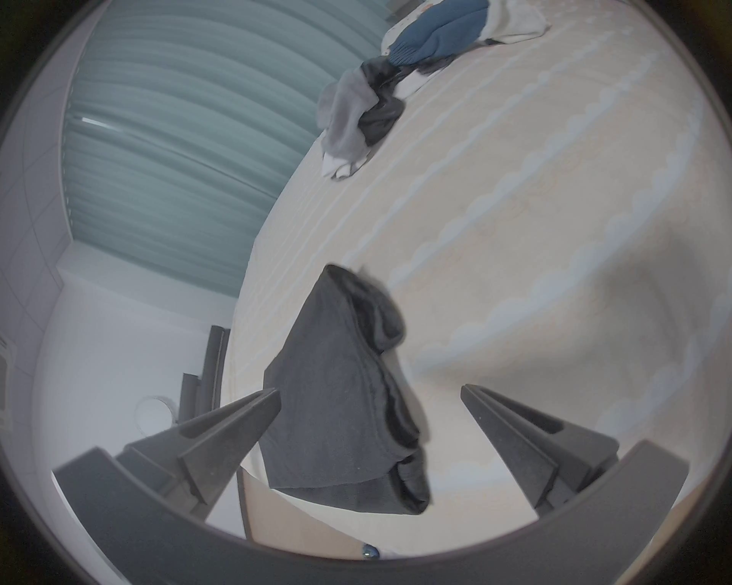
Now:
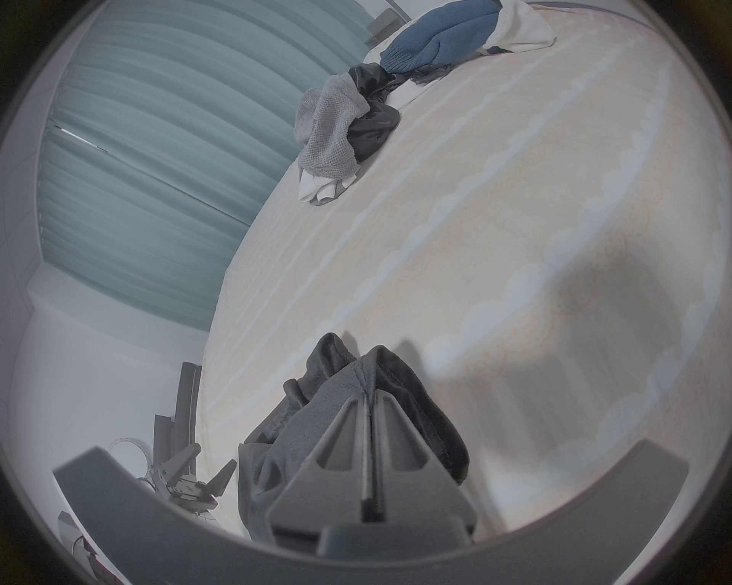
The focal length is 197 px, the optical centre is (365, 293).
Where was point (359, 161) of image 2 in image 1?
[369, 146]
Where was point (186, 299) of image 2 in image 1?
[216, 267]
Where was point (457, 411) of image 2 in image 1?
[403, 306]
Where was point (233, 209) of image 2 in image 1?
[260, 182]
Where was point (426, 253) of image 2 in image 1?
[400, 215]
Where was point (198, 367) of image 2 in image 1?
[226, 330]
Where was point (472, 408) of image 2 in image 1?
[411, 304]
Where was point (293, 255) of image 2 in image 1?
[317, 221]
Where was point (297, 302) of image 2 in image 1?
[319, 255]
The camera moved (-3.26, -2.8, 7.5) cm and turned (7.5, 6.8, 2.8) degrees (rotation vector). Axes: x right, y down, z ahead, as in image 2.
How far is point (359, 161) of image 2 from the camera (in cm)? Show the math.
Same point in image 1: (369, 146)
Lens distortion: too large to triangulate
Estimated depth: about 25.6 cm
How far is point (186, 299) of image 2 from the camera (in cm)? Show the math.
Same point in image 1: (216, 267)
Lens distortion: too large to triangulate
Estimated depth: about 163.2 cm
